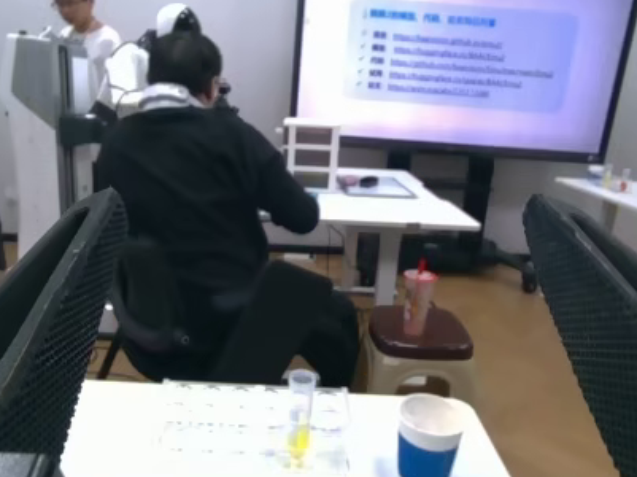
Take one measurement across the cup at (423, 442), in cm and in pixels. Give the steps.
Actual size: about 6.3 cm
Edge pixels: (400, 442), (458, 444)
Size in pixels = sqrt((458 - 400)^2 + (444 - 442)^2) = 58 px
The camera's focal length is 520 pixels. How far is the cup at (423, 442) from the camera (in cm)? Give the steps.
Distance = focal length * actual size / size in pixels = 520 * 6.3 / 58 = 56.5 cm
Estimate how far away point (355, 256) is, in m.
2.932
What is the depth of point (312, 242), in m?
3.688
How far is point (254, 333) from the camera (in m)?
1.211
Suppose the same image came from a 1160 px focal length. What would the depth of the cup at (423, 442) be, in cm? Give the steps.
Distance = focal length * actual size / size in pixels = 1160 * 6.3 / 58 = 126.0 cm
